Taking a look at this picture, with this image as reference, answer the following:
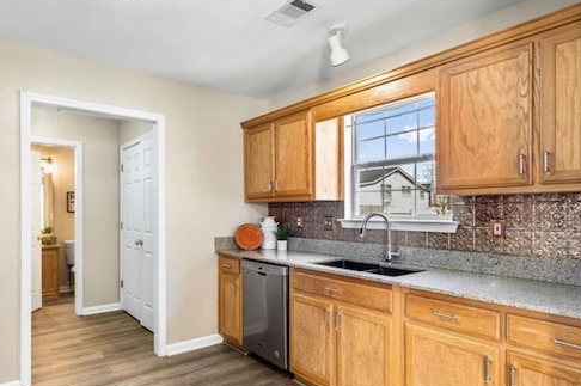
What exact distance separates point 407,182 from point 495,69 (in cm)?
104

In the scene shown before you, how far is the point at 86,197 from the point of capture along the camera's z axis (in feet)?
14.7

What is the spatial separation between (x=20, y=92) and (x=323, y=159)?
234 cm

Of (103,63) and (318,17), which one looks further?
(103,63)

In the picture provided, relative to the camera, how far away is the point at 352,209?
3.23 metres

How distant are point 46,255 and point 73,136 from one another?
194 cm

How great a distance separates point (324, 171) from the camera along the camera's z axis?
3122mm

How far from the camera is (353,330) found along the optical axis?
230cm

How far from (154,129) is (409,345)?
107 inches

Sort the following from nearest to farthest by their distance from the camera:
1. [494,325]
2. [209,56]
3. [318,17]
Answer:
[494,325] → [318,17] → [209,56]

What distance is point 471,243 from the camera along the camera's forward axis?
2.38 metres

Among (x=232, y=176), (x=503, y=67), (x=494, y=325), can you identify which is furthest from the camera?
(x=232, y=176)

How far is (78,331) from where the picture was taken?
3.73 m

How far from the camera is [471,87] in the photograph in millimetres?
2133

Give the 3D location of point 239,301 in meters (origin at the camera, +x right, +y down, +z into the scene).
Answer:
(-0.47, 0.99, 3.28)

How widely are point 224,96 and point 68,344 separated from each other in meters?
2.88

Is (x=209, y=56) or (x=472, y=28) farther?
(x=209, y=56)

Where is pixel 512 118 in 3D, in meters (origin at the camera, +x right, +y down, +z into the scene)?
(1.13, -0.38, 1.97)

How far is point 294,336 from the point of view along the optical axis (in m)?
2.72

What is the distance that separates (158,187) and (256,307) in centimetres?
138

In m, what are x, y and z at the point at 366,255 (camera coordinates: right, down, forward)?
(0.60, 0.50, 2.97)

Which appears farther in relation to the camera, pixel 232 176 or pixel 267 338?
pixel 232 176

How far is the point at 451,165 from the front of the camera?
2.21 m
